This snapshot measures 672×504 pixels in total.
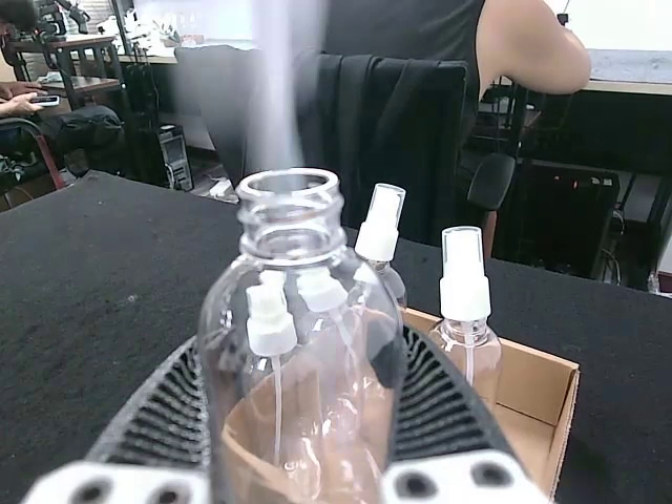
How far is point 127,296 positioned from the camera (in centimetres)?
46.8

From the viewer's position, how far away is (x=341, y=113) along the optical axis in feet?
2.406

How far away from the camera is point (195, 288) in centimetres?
47.4

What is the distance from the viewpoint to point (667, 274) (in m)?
1.689

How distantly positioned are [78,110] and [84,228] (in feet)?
4.724

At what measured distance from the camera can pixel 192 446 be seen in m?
0.091

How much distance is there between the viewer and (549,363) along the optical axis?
0.322 metres

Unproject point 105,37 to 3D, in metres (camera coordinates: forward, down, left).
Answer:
(1.929, -0.846, 0.903)

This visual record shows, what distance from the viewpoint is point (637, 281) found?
170.8 centimetres

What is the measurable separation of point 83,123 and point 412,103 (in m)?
1.526

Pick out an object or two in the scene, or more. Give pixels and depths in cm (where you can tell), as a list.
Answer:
- blurred dip tube (278, 95)
- box (536, 390): 32.8 cm

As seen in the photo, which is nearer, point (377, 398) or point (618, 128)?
point (377, 398)

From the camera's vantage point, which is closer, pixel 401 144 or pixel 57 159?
pixel 401 144

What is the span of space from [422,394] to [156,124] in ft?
7.566

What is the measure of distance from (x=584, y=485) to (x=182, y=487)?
0.284m

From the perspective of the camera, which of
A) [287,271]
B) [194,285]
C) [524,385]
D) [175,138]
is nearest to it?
[287,271]

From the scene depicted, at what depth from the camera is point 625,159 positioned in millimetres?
1600

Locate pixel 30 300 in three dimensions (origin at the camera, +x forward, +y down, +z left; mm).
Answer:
(470, 53, 293)
